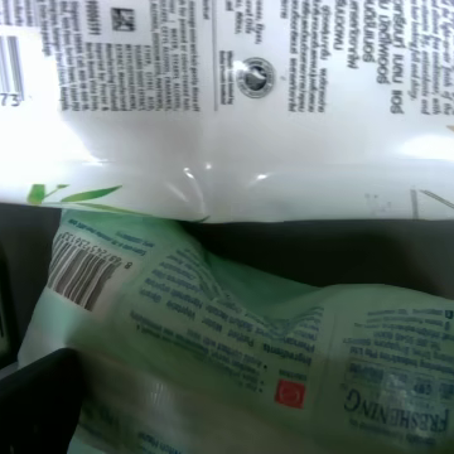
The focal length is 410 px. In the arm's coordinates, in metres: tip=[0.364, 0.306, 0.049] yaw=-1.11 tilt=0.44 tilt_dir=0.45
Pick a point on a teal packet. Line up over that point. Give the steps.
Teal packet: pixel (242, 361)
Going straight down, the gripper lands at: (281, 373)
Error right in the picture ≈ -0.008 m
Error up in the picture ≈ 0.006 m
Picture right, in the arm's axes = (cos(yaw), sin(yaw)) = (cos(-1.11), sin(-1.11)) = (0.445, -0.896)
Picture up, in the arm's axes = (-sin(yaw), cos(yaw)) = (0.896, 0.445)
Move = error right × picture right + error up × picture up = -0.008 × (0.445, -0.896) + 0.006 × (0.896, 0.445) = (0.002, 0.010) m
Goal = tip + move = (0.364, 0.306) + (0.002, 0.010) = (0.366, 0.316) m
Distance to move = √(0.002² + 0.010²) = 0.010 m
Lined up before the move (within 0.02 m)? 0.010 < 0.02, so yes
